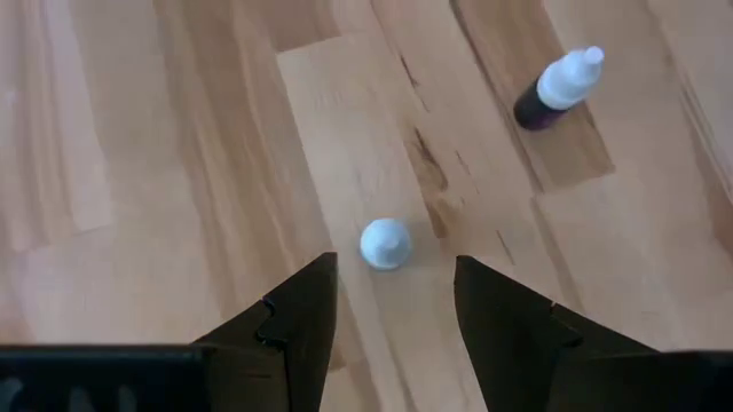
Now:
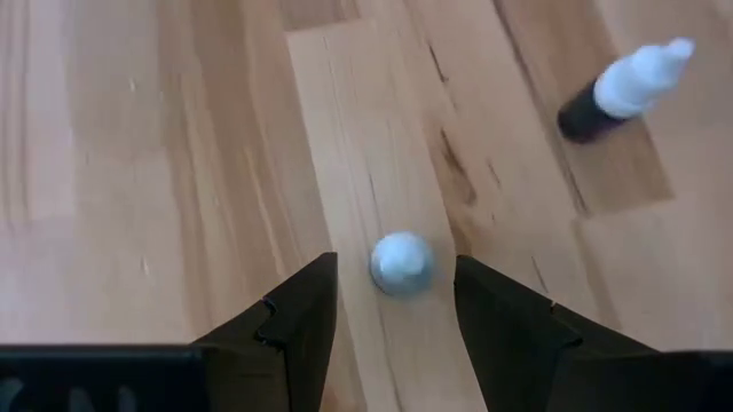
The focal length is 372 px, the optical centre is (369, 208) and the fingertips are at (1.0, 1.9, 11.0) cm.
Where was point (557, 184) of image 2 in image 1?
[515, 167]
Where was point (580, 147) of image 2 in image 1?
[532, 133]
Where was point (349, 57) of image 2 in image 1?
[333, 71]
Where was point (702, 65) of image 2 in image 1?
[633, 57]
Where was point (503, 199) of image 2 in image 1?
[470, 183]
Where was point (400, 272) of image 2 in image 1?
[386, 251]
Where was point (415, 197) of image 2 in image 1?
[396, 188]
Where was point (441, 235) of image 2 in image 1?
[420, 218]
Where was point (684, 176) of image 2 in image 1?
[623, 152]
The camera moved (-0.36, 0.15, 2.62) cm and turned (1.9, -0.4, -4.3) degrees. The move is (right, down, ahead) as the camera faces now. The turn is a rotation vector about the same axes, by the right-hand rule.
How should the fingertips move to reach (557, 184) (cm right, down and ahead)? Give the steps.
Match in image 1: (515, 167)
Lens distortion: small
Without the rotation = (515, 167) rotated by (-1.9, 0.4, 4.3) degrees = (520, 190)
Shift in x = 520 - 557 = -37 px
Pixels from centre = 520 - 369 = 151 px
Depth = (focal length * move right - pixels from centre * move ahead) / shift = (372 * (-0.36) - 151 * 2.62) / (-37) = (-133.92 - 395.62) / (-37) = -529.54 / (-37) = 14.3 cm
Right of the camera = (x - centre x) * depth / focal length = (557 - 369) * 14.3 / 372 = 7.2 cm
Down from the camera = (y - centre y) * depth / focal length = (184 - 208) * 14.3 / 372 = -0.9 cm
From the fingertips = (right, down, depth) - fingertips = (7.2, -0.9, 14.3) - (1.0, 1.9, 11.0) = (6.2, -2.8, 3.3) cm
Between the fingers? no
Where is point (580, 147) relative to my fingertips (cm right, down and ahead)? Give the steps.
Match in image 1: (532, 133)
Lens distortion: small
Without the rotation = (532, 133) rotated by (-1.9, 0.4, 4.3) degrees = (539, 158)
Shift in x = 539 - 580 = -41 px
Pixels from centre = 539 - 369 = 170 px
Depth = (focal length * move right - pixels from centre * move ahead) / shift = (372 * (-0.36) - 170 * 2.62) / (-41) = (-133.92 - 445.4) / (-41) = -579.32 / (-41) = 14.1 cm
Right of the camera = (x - centre x) * depth / focal length = (580 - 369) * 14.1 / 372 = 8.0 cm
Down from the camera = (y - centre y) * depth / focal length = (147 - 208) * 14.1 / 372 = -2.3 cm
From the fingertips = (right, down, depth) - fingertips = (8.0, -2.3, 14.1) - (1.0, 1.9, 11.0) = (7.0, -4.2, 3.1) cm
Between the fingers? no
